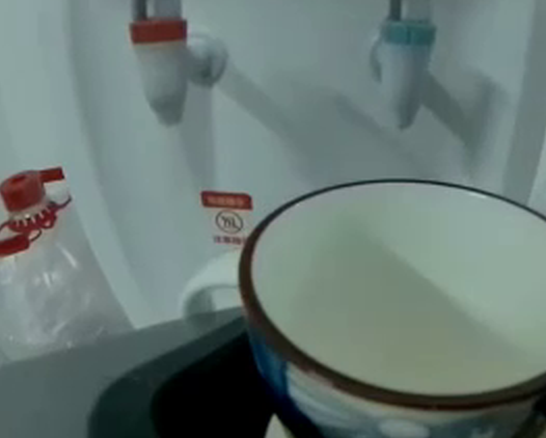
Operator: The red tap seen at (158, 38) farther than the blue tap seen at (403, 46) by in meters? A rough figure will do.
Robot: Approximately 0.02 m.
